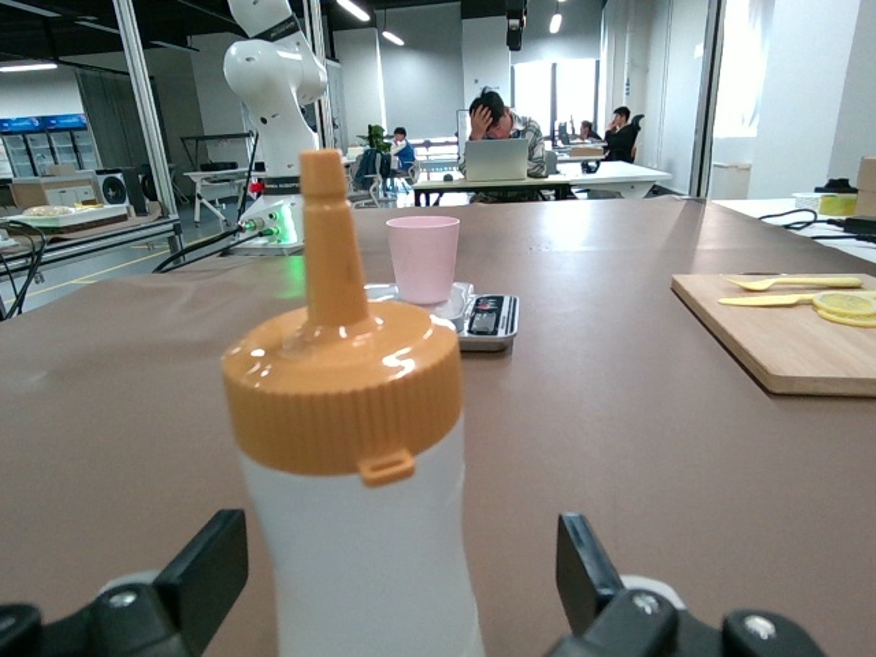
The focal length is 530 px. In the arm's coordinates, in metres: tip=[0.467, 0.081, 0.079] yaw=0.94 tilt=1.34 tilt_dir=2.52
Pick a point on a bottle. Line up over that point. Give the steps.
Bottle: pixel (345, 386)
Going straight down, the gripper lands: below the picture
Offset right in the picture ≈ -0.002 m
Offset up in the picture ≈ -0.050 m (measured parallel to the ground, though from here the point appears above the landing spot)
Picture right, in the arm's axes = (cos(yaw), sin(yaw)) = (cos(0.94), sin(0.94)) = (0.590, 0.808)
Picture up, in the arm's axes = (-sin(yaw), cos(yaw)) = (-0.808, 0.590)
Move = offset right * picture right + offset up * picture up = -0.002 * (0.590, 0.808) + (-0.050) * (-0.808, 0.590) = (0.039, -0.031) m
Target = tip + move = (0.467, 0.081) + (0.039, -0.031) = (0.506, 0.050) m
Length of the move = sqrt(0.039^2 + (-0.031)^2) = 0.050 m
Lined up to begin with (within 0.02 m)? 0.050 >= 0.02, so no
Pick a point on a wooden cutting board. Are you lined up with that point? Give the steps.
Wooden cutting board: pixel (791, 349)
Going straight down, the gripper lands: below the picture
Offset right in the picture ≈ 0.310 m
Offset up in the picture ≈ 0.279 m
Picture right, in the arm's axes = (cos(yaw), sin(yaw)) = (cos(0.94), sin(0.94)) = (0.590, 0.808)
Picture up, in the arm's axes = (-sin(yaw), cos(yaw)) = (-0.808, 0.590)
Move = offset right * picture right + offset up * picture up = 0.310 * (0.590, 0.808) + 0.279 * (-0.808, 0.590) = (-0.043, 0.415) m
Target = tip + move = (0.467, 0.081) + (-0.043, 0.415) = (0.424, 0.496) m
Length of the move = sqrt((-0.043)^2 + 0.415^2) = 0.417 m
Lined up (within 0.02 m)? 0.417 >= 0.02, so no
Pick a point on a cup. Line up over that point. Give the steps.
Cup: pixel (424, 242)
Going straight down, the gripper lands: below the picture
Offset right in the picture ≈ 0.000 m
Offset up in the picture ≈ 0.388 m
Picture right, in the arm's axes = (cos(yaw), sin(yaw)) = (cos(0.94), sin(0.94)) = (0.590, 0.808)
Picture up, in the arm's axes = (-sin(yaw), cos(yaw)) = (-0.808, 0.590)
Move = offset right * picture right + offset up * picture up = 0.000 * (0.590, 0.808) + 0.388 * (-0.808, 0.590) = (-0.314, 0.229) m
Target = tip + move = (0.467, 0.081) + (-0.314, 0.229) = (0.153, 0.310) m
Length of the move = sqrt((-0.314)^2 + 0.229^2) = 0.389 m
Lined up to begin with (within 0.02 m)? 0.389 >= 0.02, so no
